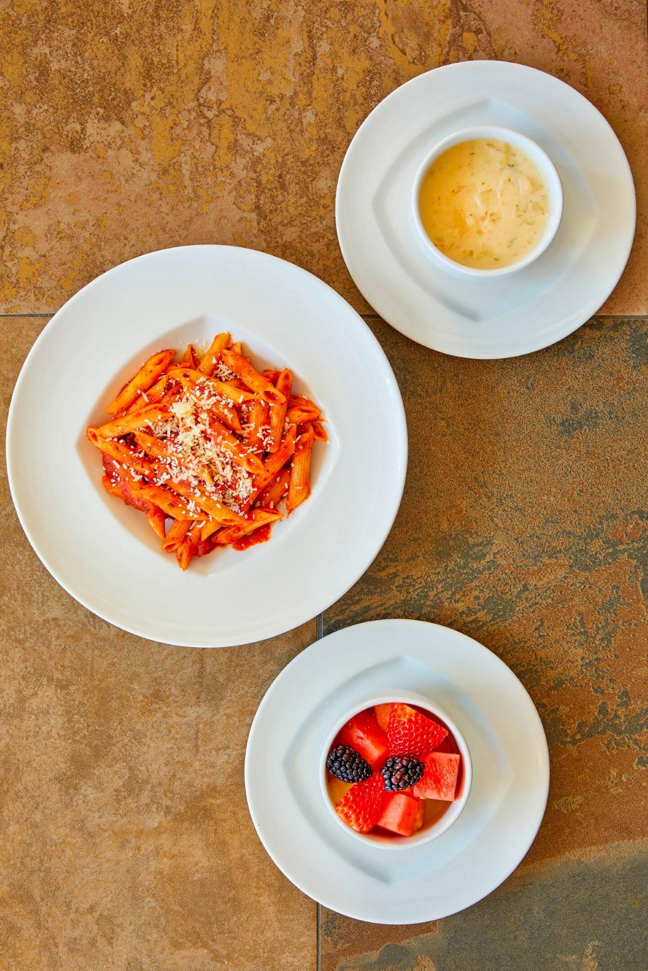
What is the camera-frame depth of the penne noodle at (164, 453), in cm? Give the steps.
Opposite edges: (134, 435), (213, 479)
Actual span across the view ~ 5.6 cm
Span in the image = sqrt((213 - 134)**2 + (479 - 435)**2) = 90 px
Focal length ~ 1360 px
Distance = focal length * actual span / span in the image = 1360 * 5.6 / 90 = 84.6 cm
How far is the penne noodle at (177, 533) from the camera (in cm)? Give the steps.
Opposite edges: (184, 520), (167, 551)
Actual span across the view ~ 2.3 cm
Span in the image = sqrt((184 - 167)**2 + (551 - 520)**2) = 35 px
Distance = focal length * actual span / span in the image = 1360 * 2.3 / 35 = 89.4 cm
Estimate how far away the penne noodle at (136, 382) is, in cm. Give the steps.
Opposite edges: (171, 349), (111, 415)
Actual span across the view ~ 5.6 cm
Span in the image = sqrt((171 - 111)**2 + (415 - 349)**2) = 89 px
Distance = focal length * actual span / span in the image = 1360 * 5.6 / 89 = 85.6 cm
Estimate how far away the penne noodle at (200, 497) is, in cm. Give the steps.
Opposite edges: (167, 476), (239, 525)
Actual span across the view ~ 5.4 cm
Span in the image = sqrt((239 - 167)**2 + (525 - 476)**2) = 87 px
Distance = focal length * actual span / span in the image = 1360 * 5.4 / 87 = 84.4 cm
